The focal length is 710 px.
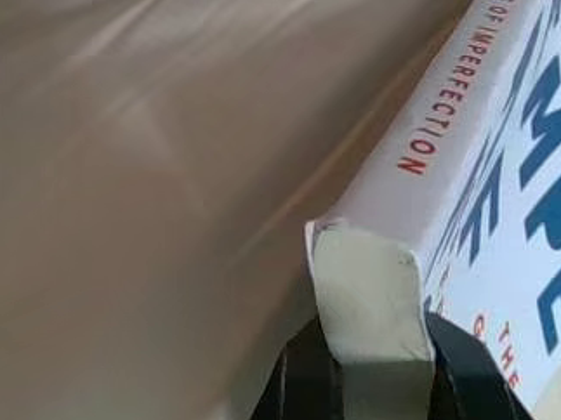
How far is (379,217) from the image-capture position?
85mm

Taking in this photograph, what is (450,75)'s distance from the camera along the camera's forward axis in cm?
12.8

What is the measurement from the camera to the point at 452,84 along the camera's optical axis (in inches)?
4.94

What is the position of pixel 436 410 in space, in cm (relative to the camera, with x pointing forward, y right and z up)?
(8.7, 2.0, -2.6)

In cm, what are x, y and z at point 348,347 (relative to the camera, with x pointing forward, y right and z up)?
(8.9, 0.9, -1.8)

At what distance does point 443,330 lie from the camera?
3.59 inches

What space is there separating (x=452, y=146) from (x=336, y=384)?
0.137ft

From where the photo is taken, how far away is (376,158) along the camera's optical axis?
100mm

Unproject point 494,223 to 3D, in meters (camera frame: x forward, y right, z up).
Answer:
(0.166, 0.051, -0.003)

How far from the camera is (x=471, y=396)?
0.080 m

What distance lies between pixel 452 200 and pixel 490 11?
0.073 metres

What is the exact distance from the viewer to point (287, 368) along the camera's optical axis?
3.34 inches

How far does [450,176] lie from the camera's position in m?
0.096

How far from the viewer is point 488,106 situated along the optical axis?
0.121m
